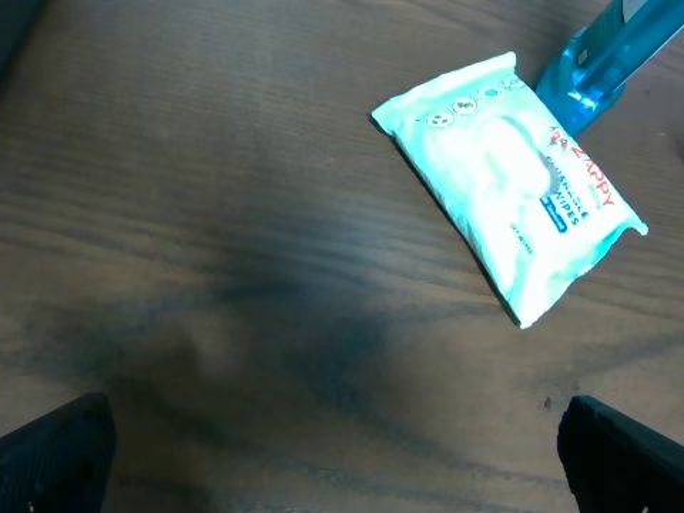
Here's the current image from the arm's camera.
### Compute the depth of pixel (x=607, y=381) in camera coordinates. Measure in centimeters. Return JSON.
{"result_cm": 21.7}

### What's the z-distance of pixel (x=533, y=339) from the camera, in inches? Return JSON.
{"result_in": 8.5}

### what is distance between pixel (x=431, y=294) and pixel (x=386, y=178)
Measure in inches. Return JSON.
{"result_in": 2.5}

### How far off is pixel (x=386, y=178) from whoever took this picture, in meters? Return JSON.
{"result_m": 0.233}

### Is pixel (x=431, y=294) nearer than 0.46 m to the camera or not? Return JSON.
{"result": true}

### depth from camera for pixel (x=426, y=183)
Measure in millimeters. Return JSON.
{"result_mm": 230}

